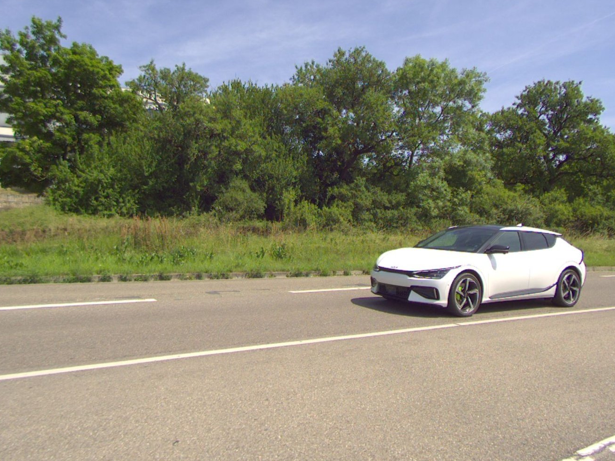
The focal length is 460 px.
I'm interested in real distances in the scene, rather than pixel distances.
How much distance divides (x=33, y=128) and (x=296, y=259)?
20298 millimetres

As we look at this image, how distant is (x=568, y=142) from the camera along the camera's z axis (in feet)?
110

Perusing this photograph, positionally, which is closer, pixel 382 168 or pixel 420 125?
pixel 420 125

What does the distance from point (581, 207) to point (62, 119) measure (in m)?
34.1

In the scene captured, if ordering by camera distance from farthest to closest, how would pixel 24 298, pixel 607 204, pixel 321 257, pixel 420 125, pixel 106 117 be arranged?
pixel 607 204 > pixel 106 117 > pixel 420 125 > pixel 321 257 > pixel 24 298

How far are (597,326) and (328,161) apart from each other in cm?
2454

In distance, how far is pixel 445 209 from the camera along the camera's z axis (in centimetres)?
3062

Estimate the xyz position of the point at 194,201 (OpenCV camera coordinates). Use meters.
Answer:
(-6.34, -1.53, 25.35)

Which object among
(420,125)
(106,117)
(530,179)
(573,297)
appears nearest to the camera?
(573,297)

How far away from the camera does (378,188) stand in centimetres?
2681

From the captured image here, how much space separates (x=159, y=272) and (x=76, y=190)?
16.5 m

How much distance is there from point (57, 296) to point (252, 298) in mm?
3625

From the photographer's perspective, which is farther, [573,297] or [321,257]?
[321,257]

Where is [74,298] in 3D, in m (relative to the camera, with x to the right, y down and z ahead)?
(-4.30, 1.21, 8.17)

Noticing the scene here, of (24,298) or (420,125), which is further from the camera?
(420,125)

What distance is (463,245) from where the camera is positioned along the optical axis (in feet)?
29.7

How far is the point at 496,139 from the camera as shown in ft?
133

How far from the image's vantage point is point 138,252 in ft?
44.8

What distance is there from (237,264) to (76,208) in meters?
16.0

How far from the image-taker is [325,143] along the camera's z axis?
27.2 m

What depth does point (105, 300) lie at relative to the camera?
777 centimetres

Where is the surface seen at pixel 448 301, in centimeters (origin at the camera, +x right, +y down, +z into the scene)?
(270, 133, 927)

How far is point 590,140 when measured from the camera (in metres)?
32.6
